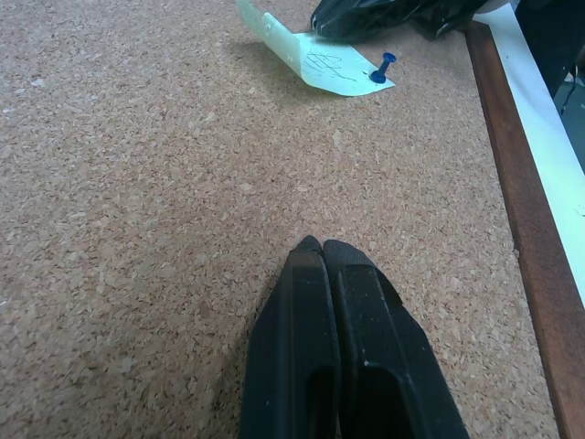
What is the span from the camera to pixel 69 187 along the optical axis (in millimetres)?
103

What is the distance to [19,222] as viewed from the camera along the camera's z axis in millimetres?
94

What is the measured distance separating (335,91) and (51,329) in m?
0.136

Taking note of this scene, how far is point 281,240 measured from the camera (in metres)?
0.107

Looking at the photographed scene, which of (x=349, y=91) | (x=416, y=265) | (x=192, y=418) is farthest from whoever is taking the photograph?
(x=349, y=91)

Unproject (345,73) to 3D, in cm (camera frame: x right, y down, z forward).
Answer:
(2.5, -7.1, 17.0)

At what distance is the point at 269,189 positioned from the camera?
0.387 feet

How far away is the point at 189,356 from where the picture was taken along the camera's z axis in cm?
8.4

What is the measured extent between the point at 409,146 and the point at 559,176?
84 mm

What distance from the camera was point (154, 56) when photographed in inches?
5.83

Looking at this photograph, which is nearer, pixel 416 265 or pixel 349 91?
pixel 416 265

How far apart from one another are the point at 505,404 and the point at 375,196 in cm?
7.1

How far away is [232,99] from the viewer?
14.2cm

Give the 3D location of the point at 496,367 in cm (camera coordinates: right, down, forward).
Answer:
(5.6, 4.0, 9.8)

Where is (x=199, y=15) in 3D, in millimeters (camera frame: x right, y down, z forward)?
(-46, -103, 176)

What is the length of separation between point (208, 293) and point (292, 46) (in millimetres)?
105

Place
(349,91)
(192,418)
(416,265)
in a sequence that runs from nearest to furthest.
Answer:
(192,418) < (416,265) < (349,91)

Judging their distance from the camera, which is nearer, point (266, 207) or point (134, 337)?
point (134, 337)

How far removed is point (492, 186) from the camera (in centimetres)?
14.4

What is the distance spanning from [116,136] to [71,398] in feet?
0.261

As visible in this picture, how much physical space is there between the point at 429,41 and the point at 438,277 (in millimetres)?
165

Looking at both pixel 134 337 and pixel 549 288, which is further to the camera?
pixel 549 288

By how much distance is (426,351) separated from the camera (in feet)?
0.202
